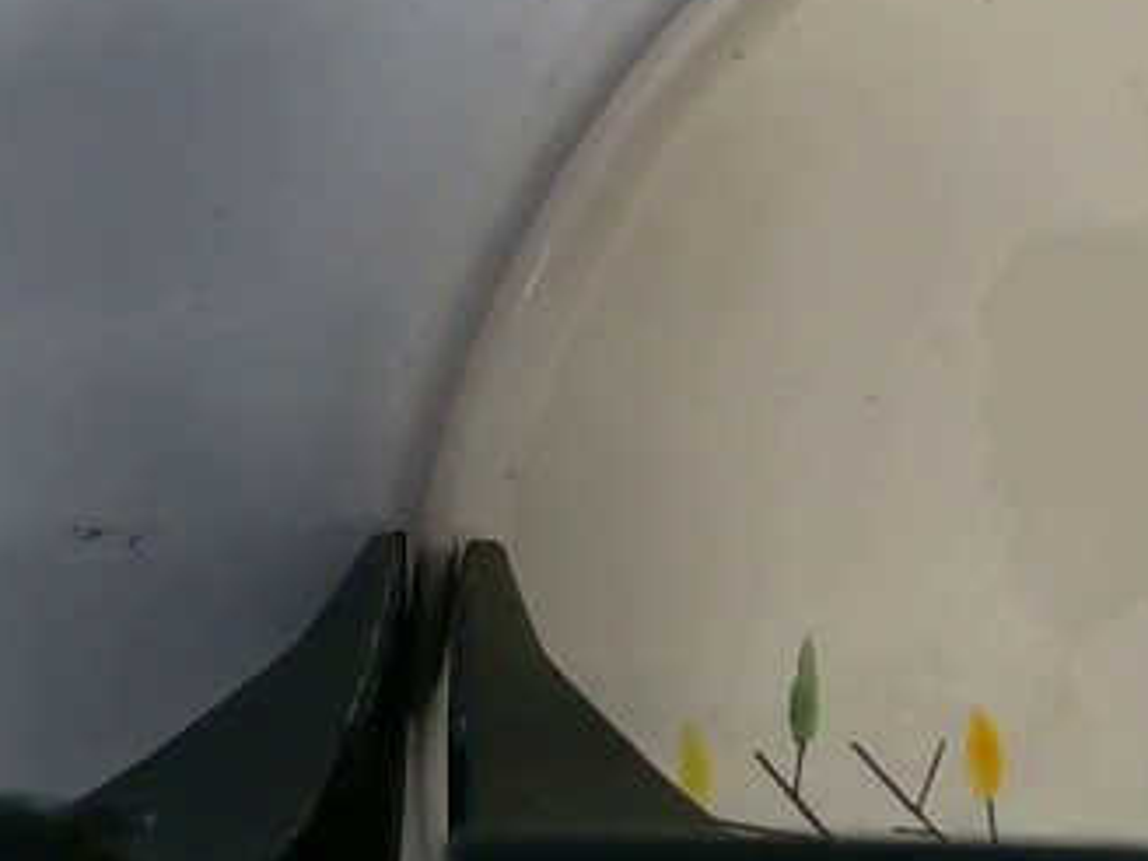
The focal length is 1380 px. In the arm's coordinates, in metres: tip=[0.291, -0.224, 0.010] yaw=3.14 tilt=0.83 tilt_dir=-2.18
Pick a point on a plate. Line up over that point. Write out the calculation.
Plate: pixel (1027, 393)
Going straight down, the gripper lands at: (428, 563)
Error right in the image ≈ 0.092 m
Error up in the image ≈ 0.009 m
Image right, in the arm's axes = (cos(yaw), sin(yaw)) = (cos(3.14), sin(3.14)) = (-1.000, 0.002)
Image up, in the arm's axes = (-sin(yaw), cos(yaw)) = (-0.002, -1.000)
Move = error right × image right + error up × image up = 0.092 × (-1.000, 0.002) + 0.009 × (-0.002, -1.000) = (-0.092, -0.009) m
Target = tip + move = (0.291, -0.224) + (-0.092, -0.009) = (0.199, -0.233) m
Length of the move = √((-0.092)² + (-0.009)²) = 0.092 m
Lined up before moving (within 0.02 m)? 0.092 ≥ 0.02, so no
